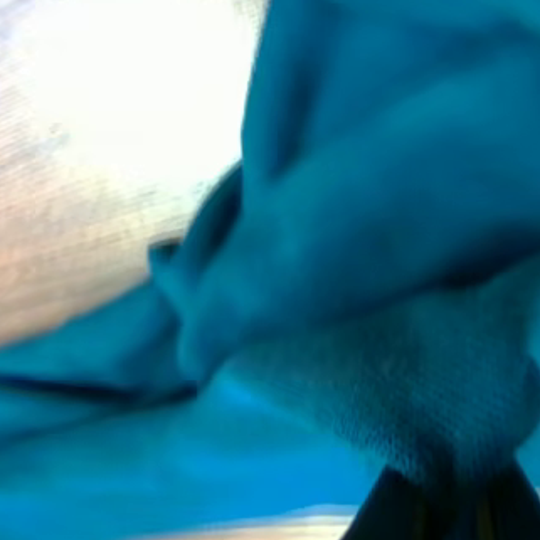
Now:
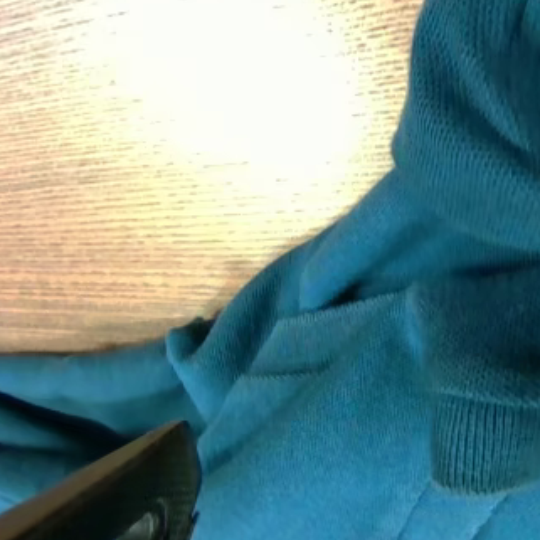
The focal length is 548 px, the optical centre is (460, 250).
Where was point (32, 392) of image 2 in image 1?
[43, 366]
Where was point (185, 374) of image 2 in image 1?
[169, 280]
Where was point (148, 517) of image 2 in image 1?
on the gripper
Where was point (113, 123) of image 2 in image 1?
[74, 83]
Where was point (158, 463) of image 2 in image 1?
on the gripper
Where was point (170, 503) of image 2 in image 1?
on the gripper
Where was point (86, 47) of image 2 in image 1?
[40, 20]
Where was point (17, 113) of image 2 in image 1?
out of view
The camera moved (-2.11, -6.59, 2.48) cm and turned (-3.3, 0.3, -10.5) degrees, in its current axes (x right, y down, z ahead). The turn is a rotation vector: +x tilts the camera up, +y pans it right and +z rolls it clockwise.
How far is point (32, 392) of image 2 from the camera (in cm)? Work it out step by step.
Same point in image 1: (43, 366)
Lens distortion: too large to triangulate
Depth ≈ 26.5 cm
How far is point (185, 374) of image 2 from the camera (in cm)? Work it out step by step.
Same point in image 1: (169, 280)
Lens distortion: small
Corrected for the turn = (169, 280) rotated by (3.3, -0.3, 10.5) degrees = (167, 195)
Disparity in y = 195 − 374 = -179 px
Pixels from centre = 195 − 250 = -55 px
Depth = (focal length × move down − pixels from centre × move ahead) ÷ disparity = (548 × (-6.59) − (-55) × 2.48) ÷ (-179) = (-3611.32 − (-136.4)) ÷ (-179) = -3474.92 ÷ (-179) = 19.4 cm
